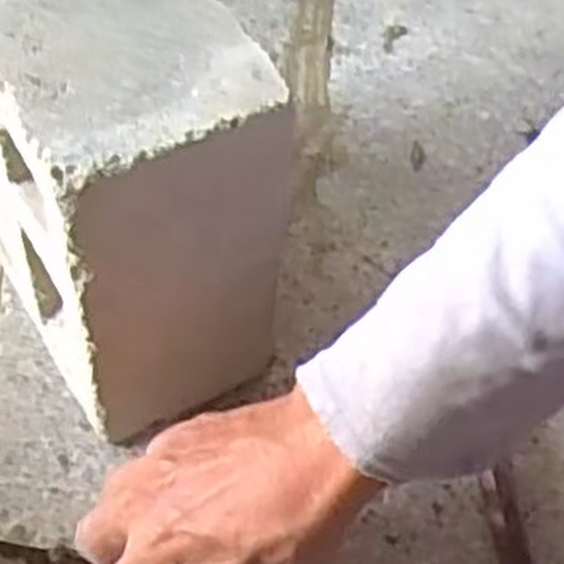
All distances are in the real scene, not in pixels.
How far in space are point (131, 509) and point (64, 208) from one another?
0.13 metres

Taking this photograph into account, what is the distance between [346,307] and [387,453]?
21.9cm

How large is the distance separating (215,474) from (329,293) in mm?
206

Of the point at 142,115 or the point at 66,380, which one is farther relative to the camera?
the point at 66,380

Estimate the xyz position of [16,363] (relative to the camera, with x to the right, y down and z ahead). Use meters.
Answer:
(-0.141, 0.043, 0.544)

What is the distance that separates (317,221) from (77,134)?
0.847 feet

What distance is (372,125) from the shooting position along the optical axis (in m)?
0.66

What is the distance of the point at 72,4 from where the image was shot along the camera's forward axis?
0.41 meters

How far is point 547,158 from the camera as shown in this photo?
34.1 centimetres

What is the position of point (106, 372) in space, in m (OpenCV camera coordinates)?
(-0.079, 0.041, 0.464)

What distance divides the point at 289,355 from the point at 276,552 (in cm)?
18.7

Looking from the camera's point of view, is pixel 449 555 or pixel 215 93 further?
pixel 449 555

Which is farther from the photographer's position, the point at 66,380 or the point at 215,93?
the point at 66,380

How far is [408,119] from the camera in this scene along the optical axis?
2.174ft

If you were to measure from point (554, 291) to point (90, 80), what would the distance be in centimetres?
18.6

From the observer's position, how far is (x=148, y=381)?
48.5 cm

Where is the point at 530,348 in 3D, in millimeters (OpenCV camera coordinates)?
(82, 22, 345)

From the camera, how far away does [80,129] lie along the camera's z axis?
1.232 feet

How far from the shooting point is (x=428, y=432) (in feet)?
1.18

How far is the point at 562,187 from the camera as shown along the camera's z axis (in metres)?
0.33

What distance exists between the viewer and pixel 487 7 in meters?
0.73
